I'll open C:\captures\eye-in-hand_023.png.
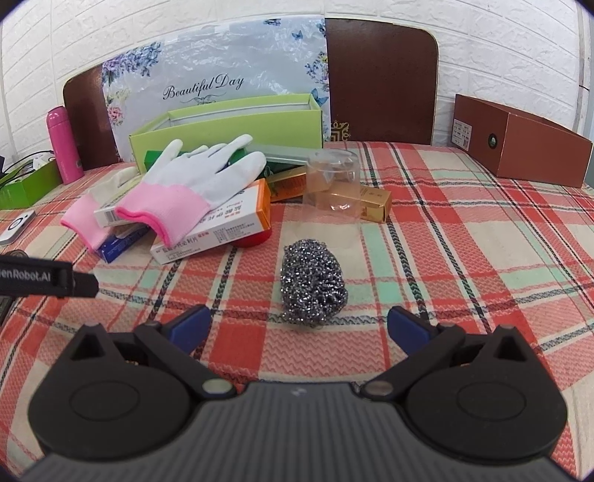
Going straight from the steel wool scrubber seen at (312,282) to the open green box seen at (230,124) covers 26.0 centimeters.
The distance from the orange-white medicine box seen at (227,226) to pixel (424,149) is 38.8 centimeters.
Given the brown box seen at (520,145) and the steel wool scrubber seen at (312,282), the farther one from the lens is the brown box.
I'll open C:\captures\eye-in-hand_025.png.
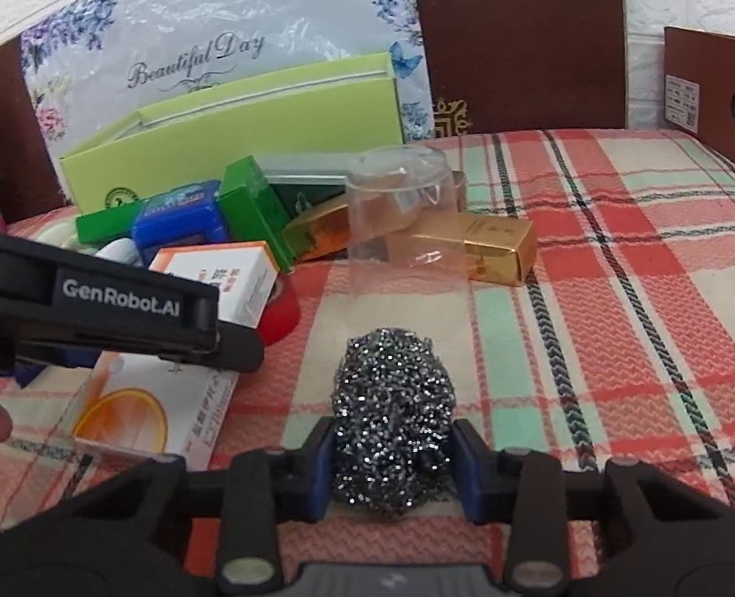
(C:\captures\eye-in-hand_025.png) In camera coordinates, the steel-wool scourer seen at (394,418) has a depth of 13.2 centimeters.
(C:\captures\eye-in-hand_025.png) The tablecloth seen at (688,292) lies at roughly 21.8 centimeters from the camera.
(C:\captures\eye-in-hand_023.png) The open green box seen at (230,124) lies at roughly 33.2 centimeters from the camera.
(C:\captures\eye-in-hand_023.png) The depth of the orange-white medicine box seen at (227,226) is 22.1 centimeters.
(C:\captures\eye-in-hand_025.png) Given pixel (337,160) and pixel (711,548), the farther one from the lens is pixel (337,160).
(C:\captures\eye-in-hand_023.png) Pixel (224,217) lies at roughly 22.7 centimeters from the camera.
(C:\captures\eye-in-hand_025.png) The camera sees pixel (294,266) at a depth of 30.3 centimeters.
